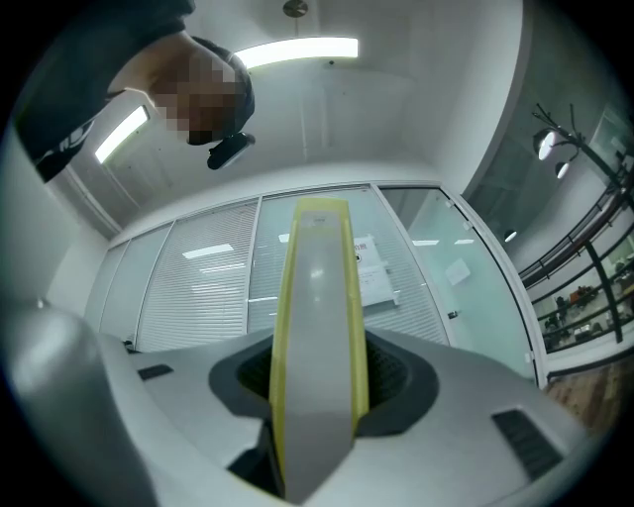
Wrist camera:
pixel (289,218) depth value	1165 mm
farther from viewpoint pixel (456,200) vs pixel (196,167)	pixel (196,167)
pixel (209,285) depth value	856 mm
